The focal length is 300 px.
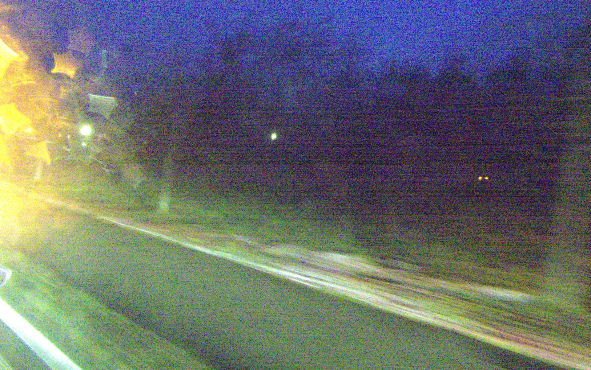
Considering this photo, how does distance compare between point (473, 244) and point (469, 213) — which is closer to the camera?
point (473, 244)

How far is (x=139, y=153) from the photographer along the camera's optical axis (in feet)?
60.6

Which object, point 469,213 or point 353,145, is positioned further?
point 353,145

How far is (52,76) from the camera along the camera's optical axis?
55.9 ft

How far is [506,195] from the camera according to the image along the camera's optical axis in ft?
33.6

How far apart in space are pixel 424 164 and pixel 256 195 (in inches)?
278

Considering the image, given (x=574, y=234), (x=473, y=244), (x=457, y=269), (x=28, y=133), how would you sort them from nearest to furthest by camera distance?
(x=574, y=234), (x=457, y=269), (x=473, y=244), (x=28, y=133)

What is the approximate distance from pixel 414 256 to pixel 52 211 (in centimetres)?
1015

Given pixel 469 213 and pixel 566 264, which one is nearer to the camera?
pixel 566 264

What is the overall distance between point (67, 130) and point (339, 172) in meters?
17.6

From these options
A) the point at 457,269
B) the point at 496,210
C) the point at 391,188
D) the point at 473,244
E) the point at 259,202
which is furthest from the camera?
the point at 259,202

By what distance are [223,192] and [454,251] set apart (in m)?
9.19

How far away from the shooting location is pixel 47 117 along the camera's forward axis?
17449 millimetres

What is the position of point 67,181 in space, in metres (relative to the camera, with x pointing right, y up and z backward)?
(-14.68, 0.75, -19.46)

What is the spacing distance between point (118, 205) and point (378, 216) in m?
10.2

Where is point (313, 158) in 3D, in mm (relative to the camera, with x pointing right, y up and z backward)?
(684, 1350, -12175)

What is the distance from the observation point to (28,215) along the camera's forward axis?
7.33m

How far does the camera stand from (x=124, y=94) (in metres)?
18.1

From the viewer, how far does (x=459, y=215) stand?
9618 millimetres

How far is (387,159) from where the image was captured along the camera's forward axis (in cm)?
1307

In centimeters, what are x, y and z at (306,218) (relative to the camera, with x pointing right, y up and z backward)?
(35, -88, -1092)

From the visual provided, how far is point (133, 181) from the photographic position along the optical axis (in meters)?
16.3

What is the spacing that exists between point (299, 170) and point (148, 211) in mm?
6462
